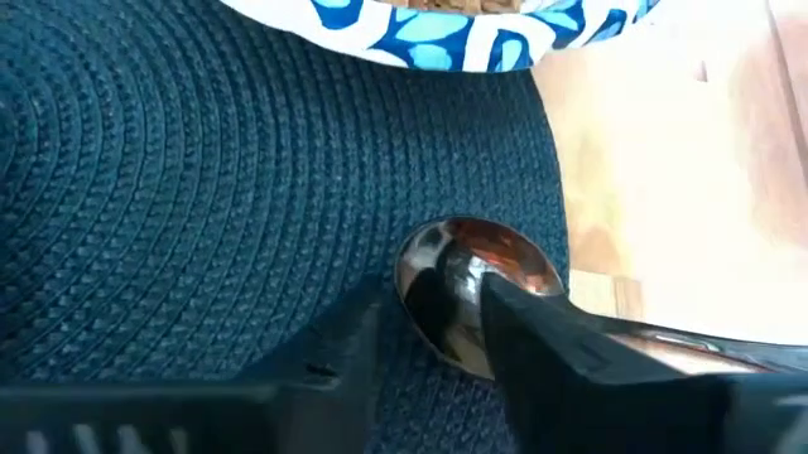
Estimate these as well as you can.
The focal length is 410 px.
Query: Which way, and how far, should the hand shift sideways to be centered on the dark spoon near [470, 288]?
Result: right 0.9 centimeters
